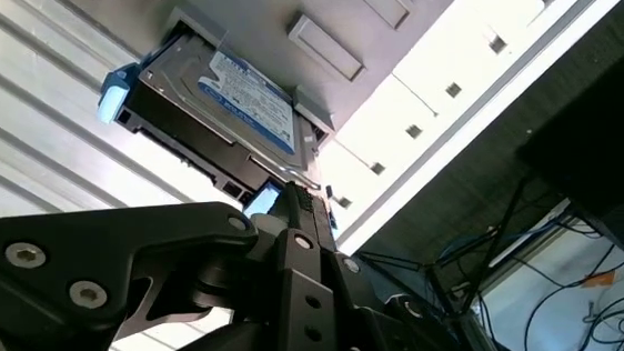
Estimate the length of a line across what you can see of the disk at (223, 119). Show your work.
Physical span ≈ 9.3 cm
Edges: (144, 67), (320, 182)
Span in the image = √((320 − 144)² + (182 − 67)²) = 210 px
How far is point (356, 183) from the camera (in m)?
0.365
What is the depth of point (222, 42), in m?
0.289
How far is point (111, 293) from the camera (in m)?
0.079
